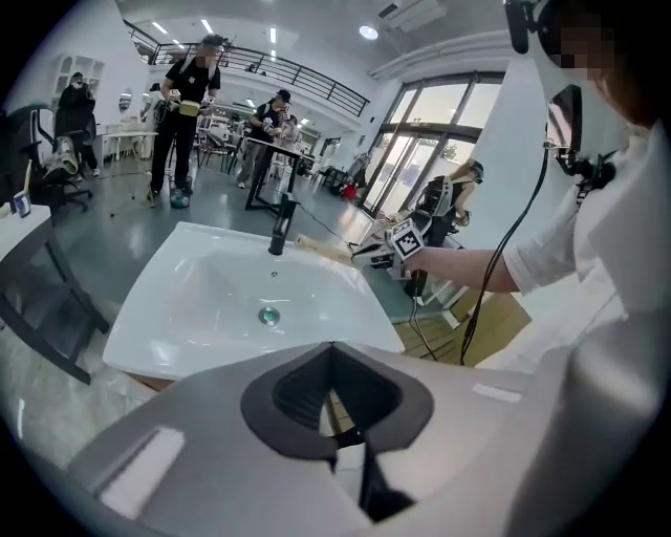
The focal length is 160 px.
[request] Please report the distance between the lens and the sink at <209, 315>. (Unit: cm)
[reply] 24.6 cm
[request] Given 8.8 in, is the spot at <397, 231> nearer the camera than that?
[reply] No
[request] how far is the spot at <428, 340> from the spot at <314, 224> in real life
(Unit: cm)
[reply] 187.6 cm
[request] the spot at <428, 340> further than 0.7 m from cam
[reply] Yes
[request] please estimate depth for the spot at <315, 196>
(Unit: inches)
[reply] 129.5 in
